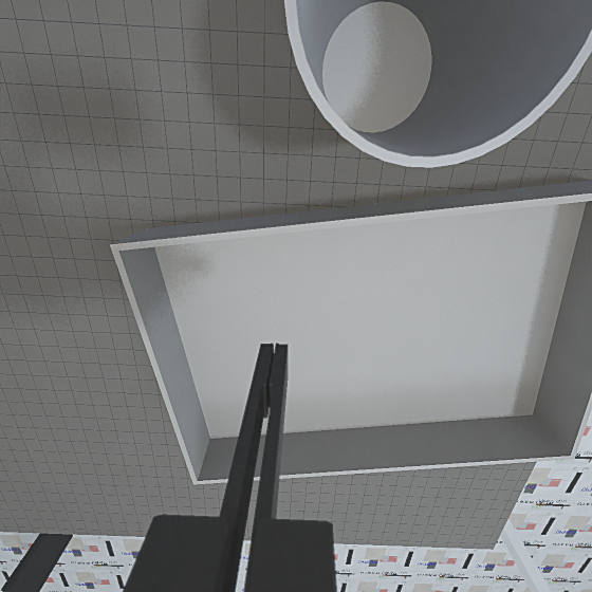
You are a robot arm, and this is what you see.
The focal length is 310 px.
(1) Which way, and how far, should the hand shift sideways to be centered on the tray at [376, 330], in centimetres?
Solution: Right by 6.1cm
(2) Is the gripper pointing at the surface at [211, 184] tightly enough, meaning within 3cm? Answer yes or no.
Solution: No
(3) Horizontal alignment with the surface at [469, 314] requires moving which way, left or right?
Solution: Right
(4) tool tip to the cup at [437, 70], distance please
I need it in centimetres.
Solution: Around 15.9cm
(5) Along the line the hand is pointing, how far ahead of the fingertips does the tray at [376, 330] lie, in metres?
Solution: Around 0.098m
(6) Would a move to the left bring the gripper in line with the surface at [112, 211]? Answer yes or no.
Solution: Yes
